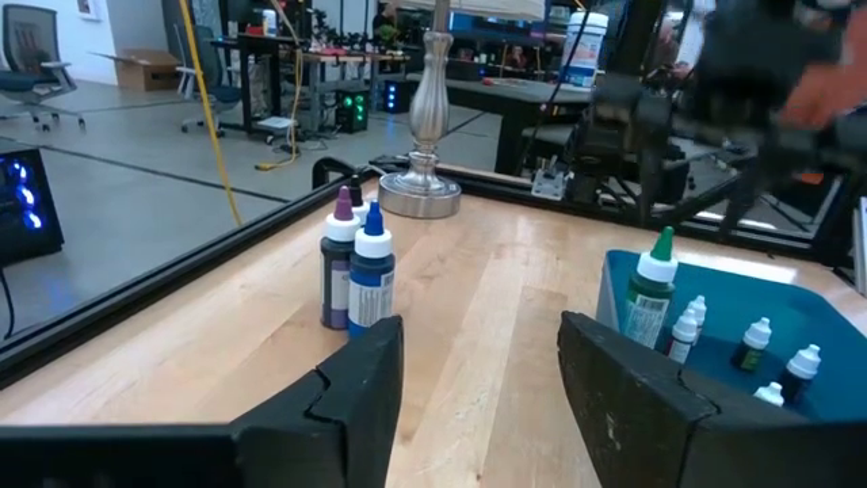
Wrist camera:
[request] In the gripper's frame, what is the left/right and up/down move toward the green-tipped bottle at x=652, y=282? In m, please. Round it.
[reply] 0.15 m to the right, 0.08 m down.
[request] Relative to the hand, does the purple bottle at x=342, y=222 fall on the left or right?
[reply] Left.
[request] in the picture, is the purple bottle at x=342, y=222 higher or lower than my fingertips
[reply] Higher.
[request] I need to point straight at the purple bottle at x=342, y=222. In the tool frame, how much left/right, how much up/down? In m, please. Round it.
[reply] 0.08 m to the left, 0.04 m down.
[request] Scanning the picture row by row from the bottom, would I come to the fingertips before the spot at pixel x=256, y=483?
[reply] No.
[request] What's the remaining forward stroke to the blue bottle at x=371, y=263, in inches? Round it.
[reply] About 8 in.
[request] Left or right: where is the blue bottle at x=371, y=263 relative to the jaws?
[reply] Left.
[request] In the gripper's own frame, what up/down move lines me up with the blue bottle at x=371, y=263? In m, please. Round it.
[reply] 0.06 m down.
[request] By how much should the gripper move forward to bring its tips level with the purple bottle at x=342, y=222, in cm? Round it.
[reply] About 23 cm.
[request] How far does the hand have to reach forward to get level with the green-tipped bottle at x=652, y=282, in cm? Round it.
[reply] About 20 cm.
